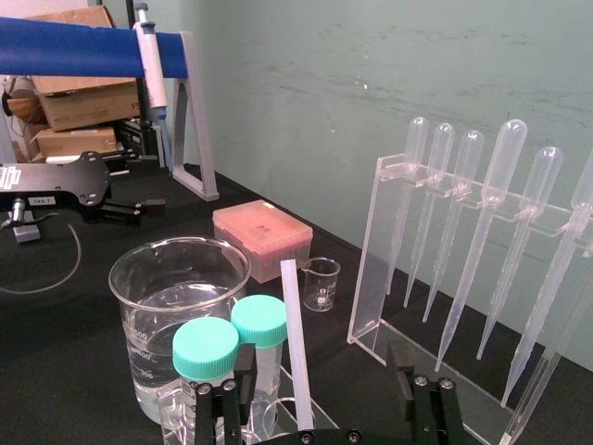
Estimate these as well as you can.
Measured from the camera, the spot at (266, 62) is 1006 mm away.
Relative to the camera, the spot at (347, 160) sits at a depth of 870 mm.
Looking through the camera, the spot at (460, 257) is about 679 mm away.
